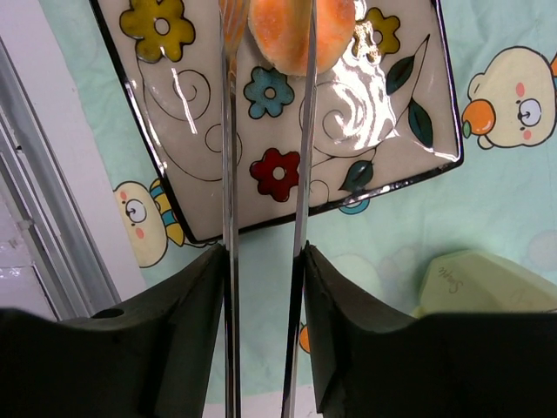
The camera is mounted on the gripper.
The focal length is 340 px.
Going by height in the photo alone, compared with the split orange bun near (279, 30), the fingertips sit lower.
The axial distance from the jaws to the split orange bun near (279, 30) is 0.120m.
